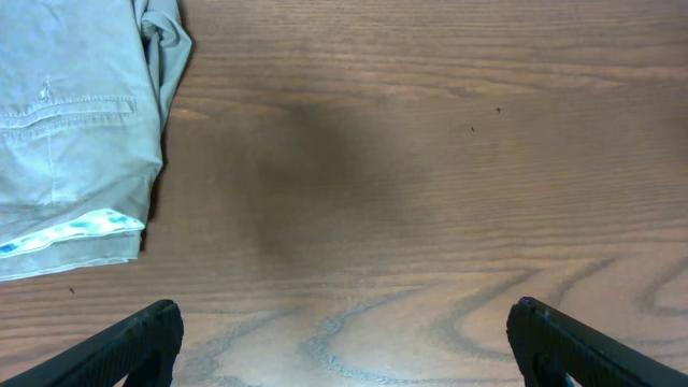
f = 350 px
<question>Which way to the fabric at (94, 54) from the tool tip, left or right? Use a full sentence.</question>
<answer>Compared with the jaws, the fabric at (94, 54) is off to the left.</answer>
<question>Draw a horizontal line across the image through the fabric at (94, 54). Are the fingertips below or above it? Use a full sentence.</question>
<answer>The fingertips appear below the fabric at (94, 54) in the image.</answer>
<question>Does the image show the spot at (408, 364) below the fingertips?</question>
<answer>Yes.</answer>
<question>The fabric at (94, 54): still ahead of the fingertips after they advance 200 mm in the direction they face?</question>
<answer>yes</answer>
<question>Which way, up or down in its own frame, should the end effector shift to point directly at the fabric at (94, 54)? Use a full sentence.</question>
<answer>To aim directly at the fabric at (94, 54), the end effector must shift, in its own frame, up.</answer>
